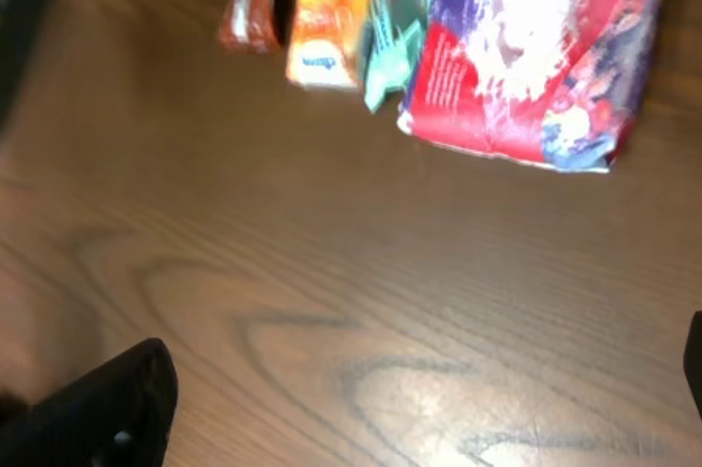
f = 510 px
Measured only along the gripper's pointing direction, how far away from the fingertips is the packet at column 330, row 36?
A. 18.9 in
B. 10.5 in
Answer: B
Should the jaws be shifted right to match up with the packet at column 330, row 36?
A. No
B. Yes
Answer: A
